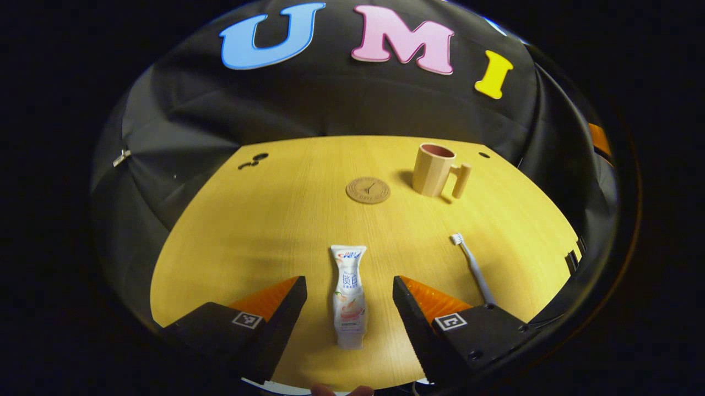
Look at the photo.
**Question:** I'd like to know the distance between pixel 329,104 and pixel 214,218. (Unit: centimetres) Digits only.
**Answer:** 50.8

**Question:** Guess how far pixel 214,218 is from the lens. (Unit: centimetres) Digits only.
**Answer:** 29.4

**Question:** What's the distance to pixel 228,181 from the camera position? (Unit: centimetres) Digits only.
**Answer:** 40.0

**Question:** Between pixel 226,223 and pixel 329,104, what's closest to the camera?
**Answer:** pixel 226,223

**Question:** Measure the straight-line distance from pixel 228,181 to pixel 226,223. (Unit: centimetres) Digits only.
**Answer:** 18.4

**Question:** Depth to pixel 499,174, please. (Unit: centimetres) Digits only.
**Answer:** 46.9

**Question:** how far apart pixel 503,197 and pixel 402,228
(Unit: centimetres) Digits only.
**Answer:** 35.7

